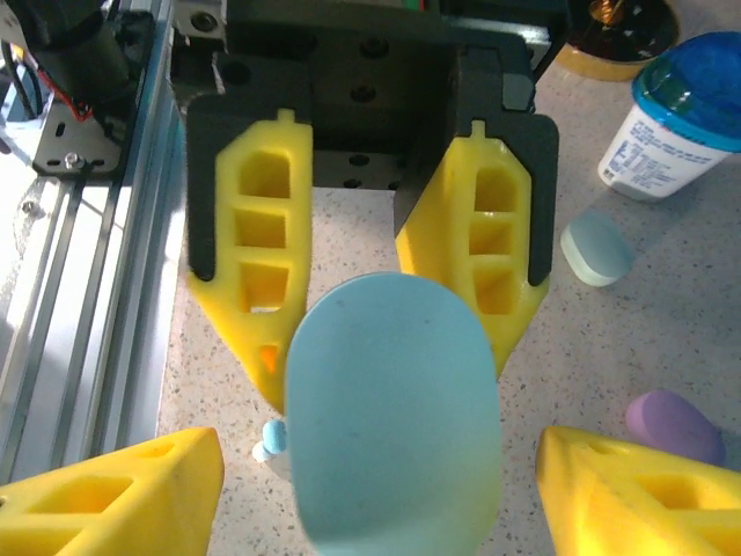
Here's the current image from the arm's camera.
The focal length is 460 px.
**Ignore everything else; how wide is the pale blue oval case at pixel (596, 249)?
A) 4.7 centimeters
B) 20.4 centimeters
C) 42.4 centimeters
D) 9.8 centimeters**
A

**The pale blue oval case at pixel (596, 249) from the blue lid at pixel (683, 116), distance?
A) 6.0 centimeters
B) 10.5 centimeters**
B

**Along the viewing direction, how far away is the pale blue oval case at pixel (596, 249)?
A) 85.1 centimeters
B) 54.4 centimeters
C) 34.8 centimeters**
C

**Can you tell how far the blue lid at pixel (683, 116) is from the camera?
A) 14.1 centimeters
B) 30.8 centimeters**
B

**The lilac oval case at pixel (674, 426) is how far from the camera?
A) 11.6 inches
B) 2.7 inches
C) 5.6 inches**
A

